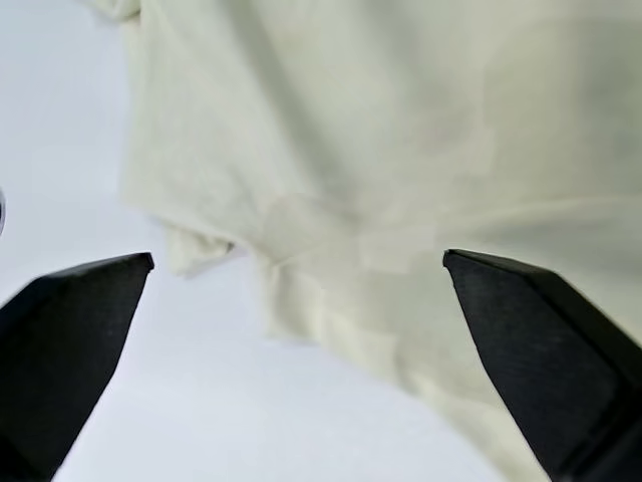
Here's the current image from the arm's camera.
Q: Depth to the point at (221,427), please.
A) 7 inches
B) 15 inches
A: A
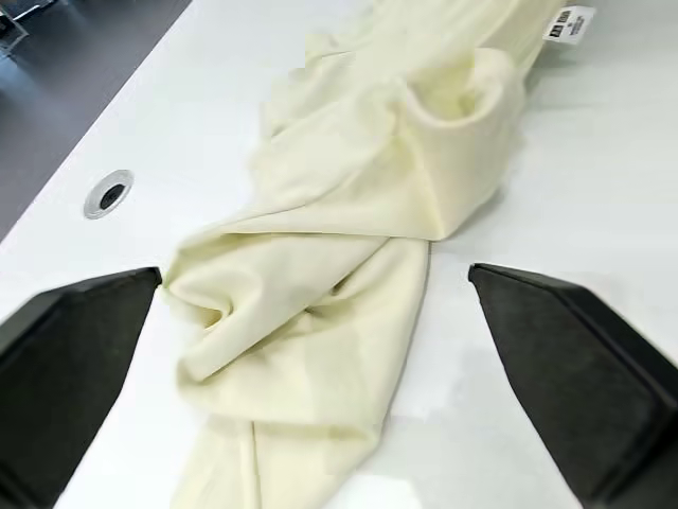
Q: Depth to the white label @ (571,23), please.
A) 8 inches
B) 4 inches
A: A
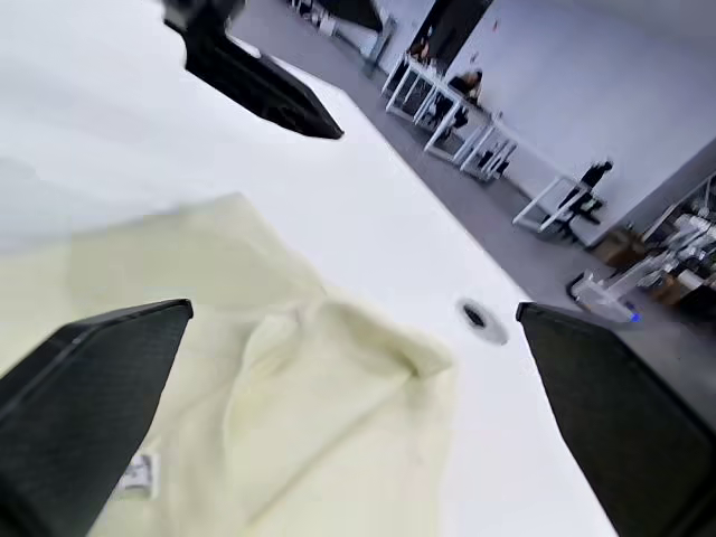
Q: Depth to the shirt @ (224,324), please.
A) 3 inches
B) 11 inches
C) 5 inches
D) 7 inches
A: D
